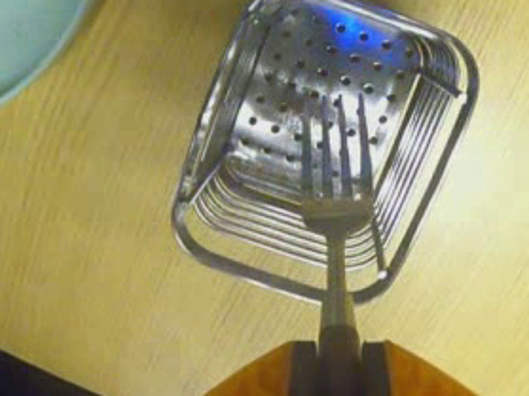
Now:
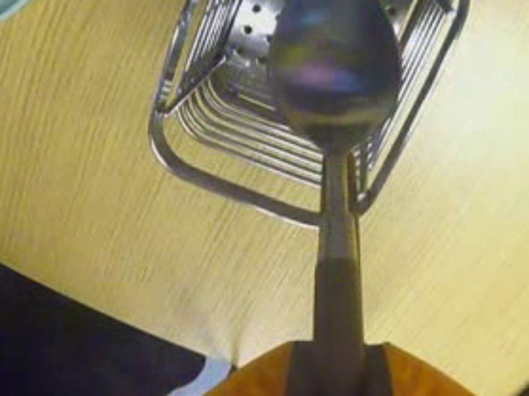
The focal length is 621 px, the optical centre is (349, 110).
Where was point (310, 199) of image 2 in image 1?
[317, 278]
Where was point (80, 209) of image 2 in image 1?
[83, 294]
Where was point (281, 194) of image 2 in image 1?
[290, 273]
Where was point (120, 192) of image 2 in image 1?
[124, 277]
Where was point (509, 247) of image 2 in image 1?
[514, 315]
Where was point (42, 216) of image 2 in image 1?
[43, 301]
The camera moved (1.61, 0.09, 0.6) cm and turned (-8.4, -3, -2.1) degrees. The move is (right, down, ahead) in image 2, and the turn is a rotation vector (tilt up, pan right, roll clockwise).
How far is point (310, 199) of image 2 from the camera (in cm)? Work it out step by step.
In image 1: (317, 278)
Lens distortion: too large to triangulate
Depth: about 30.0 cm
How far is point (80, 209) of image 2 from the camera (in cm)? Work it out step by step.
In image 1: (83, 294)
Lens distortion: too large to triangulate
Depth: about 30.6 cm
